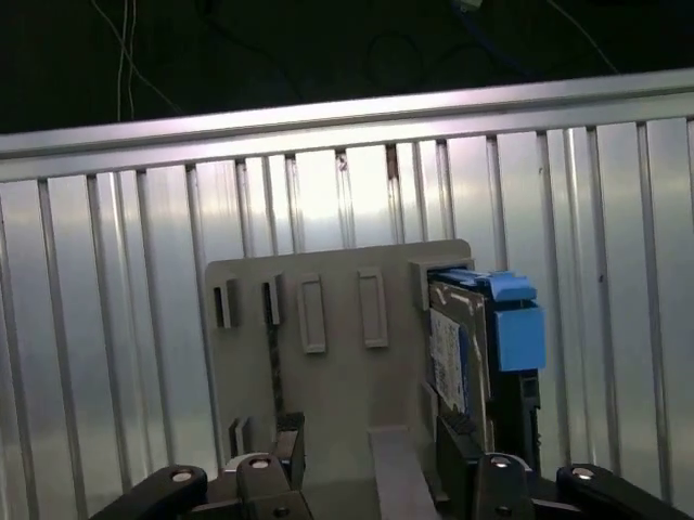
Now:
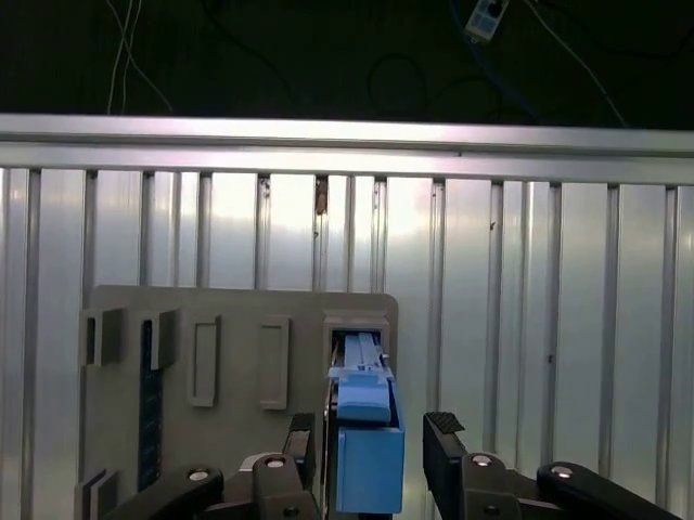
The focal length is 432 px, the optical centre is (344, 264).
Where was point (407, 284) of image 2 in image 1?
[474, 229]
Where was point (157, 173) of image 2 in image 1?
[247, 160]
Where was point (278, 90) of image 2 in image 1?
[280, 80]
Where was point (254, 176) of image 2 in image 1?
[332, 152]
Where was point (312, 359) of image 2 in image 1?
[403, 301]
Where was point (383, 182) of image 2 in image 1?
[442, 144]
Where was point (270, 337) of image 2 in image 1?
[368, 286]
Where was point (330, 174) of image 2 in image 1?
[397, 143]
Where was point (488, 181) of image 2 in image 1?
[533, 132]
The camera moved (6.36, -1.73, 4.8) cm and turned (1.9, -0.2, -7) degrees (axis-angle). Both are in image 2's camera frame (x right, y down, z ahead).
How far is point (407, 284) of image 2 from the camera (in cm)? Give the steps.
In image 1: (474, 229)
Lens distortion: small
Without the rotation = (474, 229) rotated by (-1.9, 0.2, 7) degrees = (478, 259)
Parallax in x = 478 - 407 = 71 px
Pixels from centre = 478 - 344 = 134 px
Depth = (focal length · move right - pixels from centre · move ahead) / parallax = (432 · 6.36 - 134 · 4.8) / 71 = (2747.52 - 643.2) / 71 = 2104.32 / 71 = 29.6 cm
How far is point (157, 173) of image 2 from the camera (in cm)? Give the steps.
In image 1: (247, 160)
Lens distortion: small
Without the rotation = (247, 160) rotated by (-1.9, 0.2, 7) degrees = (262, 164)
Parallax in x = 262 - 157 = 105 px
Pixels from centre = 262 - 344 = -82 px
Depth = (focal length · move right - pixels from centre · move ahead) / parallax = (432 · 6.36 - (-82) · 4.8) / 105 = (2747.52 - (-393.6)) / 105 = 3141.12 / 105 = 29.9 cm
